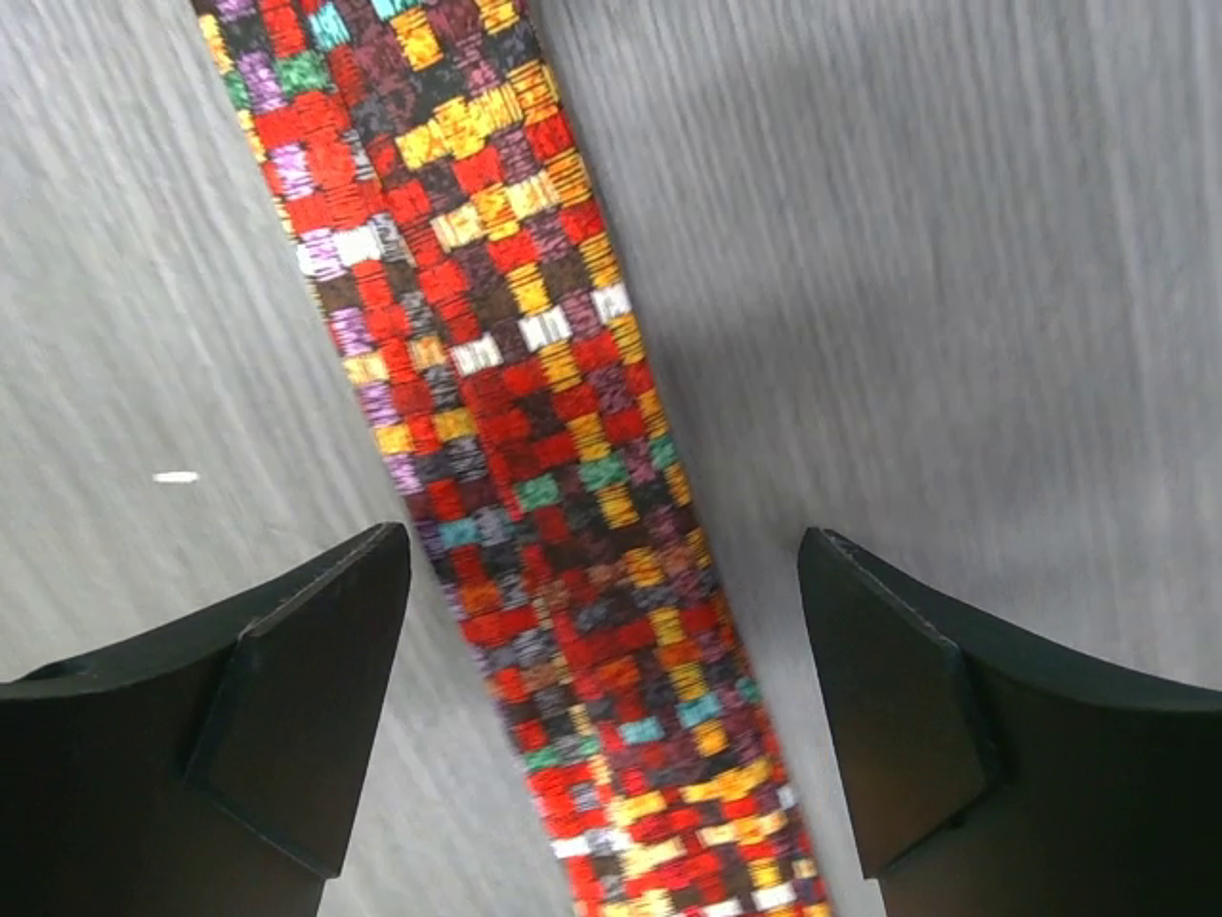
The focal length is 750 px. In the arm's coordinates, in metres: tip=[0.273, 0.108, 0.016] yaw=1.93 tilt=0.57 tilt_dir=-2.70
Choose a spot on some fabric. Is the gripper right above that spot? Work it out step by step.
Fabric: at (405, 125)
Spot straight below the gripper: (600, 543)
Offset right in the picture ≈ -0.032 m
Offset up in the picture ≈ 0.077 m
Picture right, in the arm's axes = (cos(yaw), sin(yaw)) = (cos(1.93), sin(1.93)) = (-0.352, 0.936)
Picture up, in the arm's axes = (-sin(yaw), cos(yaw)) = (-0.936, -0.352)
Move = offset right · picture right + offset up · picture up = -0.032 · (-0.352, 0.936) + 0.077 · (-0.936, -0.352) = (-0.061, -0.057) m
Goal = tip + move = (0.273, 0.108) + (-0.061, -0.057) = (0.212, 0.051) m
Length of the move = √((-0.061)² + (-0.057)²) = 0.083 m
Lined up (within 0.02 m)? 0.083 ≥ 0.02, so no
